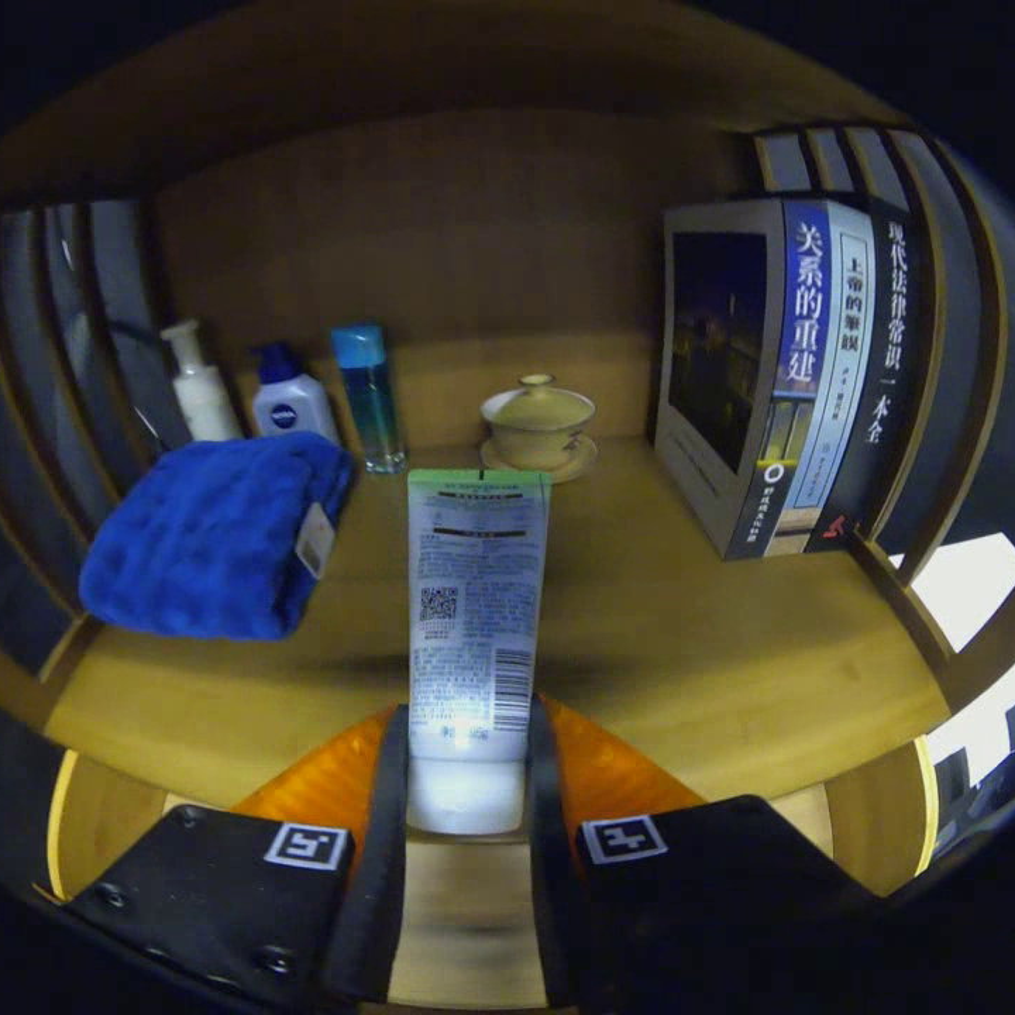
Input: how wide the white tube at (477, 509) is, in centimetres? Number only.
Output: 3.2
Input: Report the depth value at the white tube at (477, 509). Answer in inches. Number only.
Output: 4.8
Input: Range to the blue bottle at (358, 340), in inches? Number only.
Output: 13.1
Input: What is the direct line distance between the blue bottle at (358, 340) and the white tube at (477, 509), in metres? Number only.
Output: 0.281
